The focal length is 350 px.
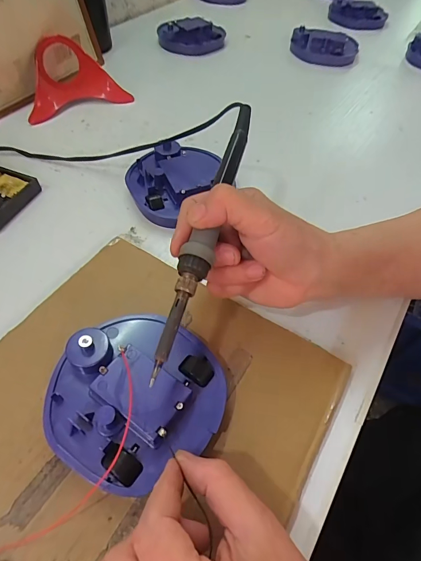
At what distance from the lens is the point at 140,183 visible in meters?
0.357

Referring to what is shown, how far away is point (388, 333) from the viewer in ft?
0.933

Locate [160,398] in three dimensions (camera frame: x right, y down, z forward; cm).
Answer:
(-3.1, 7.2, 21.5)

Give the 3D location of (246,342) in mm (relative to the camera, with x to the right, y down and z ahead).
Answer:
(28, 47, 267)

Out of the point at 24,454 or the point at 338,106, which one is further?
the point at 338,106

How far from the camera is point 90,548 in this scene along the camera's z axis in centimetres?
19.2

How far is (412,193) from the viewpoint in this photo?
20.34 inches

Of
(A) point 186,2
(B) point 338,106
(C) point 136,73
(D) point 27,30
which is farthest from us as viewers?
(A) point 186,2

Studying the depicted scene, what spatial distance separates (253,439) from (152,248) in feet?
0.605

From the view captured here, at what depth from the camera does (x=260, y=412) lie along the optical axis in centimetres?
24.0

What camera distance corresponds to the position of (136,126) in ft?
1.418

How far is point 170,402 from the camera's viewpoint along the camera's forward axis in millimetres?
214

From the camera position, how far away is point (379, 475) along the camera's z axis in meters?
0.362

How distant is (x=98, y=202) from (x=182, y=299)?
200mm

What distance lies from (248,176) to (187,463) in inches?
12.28

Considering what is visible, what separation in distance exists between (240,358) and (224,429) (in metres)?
0.051

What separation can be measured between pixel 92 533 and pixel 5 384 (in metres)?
0.112

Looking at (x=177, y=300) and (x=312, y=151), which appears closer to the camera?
(x=177, y=300)

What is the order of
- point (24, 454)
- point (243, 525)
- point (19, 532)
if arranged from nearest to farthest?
point (243, 525) < point (19, 532) < point (24, 454)

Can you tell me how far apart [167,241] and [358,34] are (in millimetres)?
586

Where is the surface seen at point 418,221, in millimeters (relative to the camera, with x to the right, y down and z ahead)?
(166, -47, 283)

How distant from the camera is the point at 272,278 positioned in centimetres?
24.6

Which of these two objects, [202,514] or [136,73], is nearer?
[202,514]
